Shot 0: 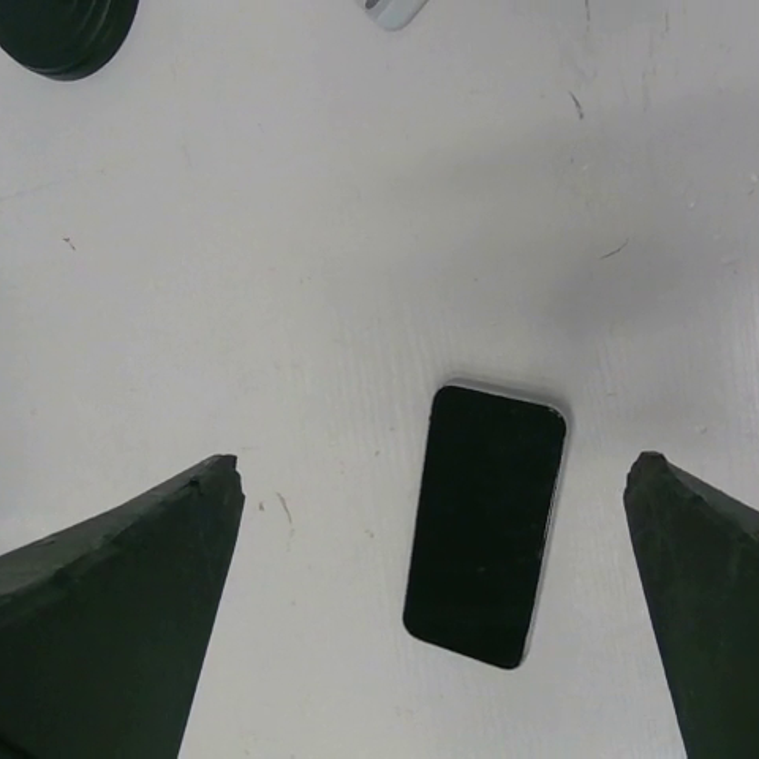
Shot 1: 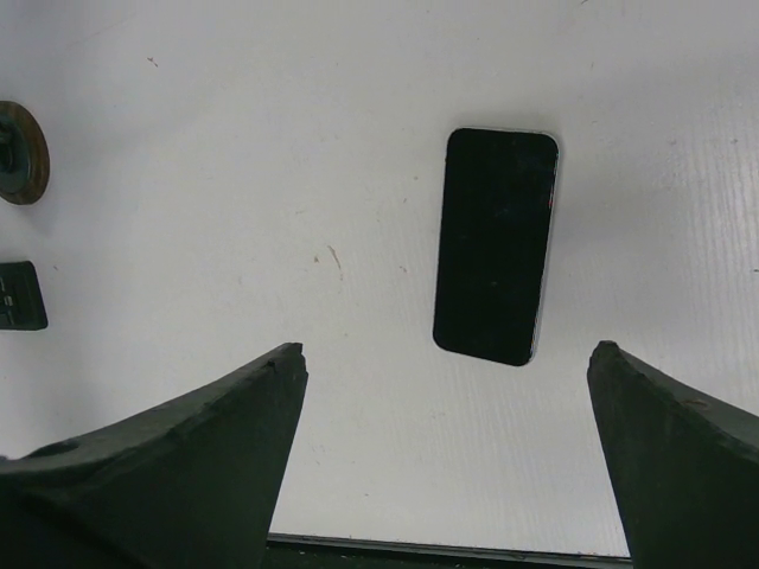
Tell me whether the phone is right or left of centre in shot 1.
Right.
